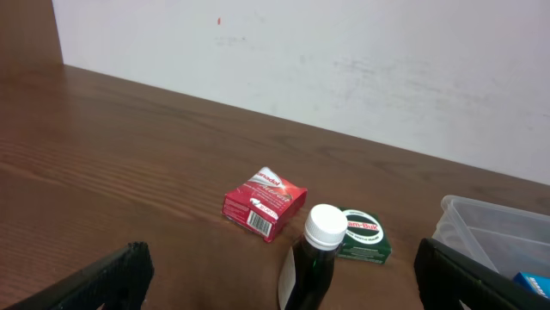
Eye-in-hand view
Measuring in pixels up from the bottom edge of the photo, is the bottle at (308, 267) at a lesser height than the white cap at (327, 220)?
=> yes
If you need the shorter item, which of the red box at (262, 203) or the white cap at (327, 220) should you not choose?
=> the red box
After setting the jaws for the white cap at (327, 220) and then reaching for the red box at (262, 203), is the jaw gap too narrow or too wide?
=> too narrow
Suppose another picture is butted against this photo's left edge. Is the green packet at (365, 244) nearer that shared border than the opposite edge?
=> no
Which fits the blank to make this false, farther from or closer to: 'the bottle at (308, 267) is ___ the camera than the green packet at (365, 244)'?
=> farther from
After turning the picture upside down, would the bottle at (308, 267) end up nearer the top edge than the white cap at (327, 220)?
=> yes
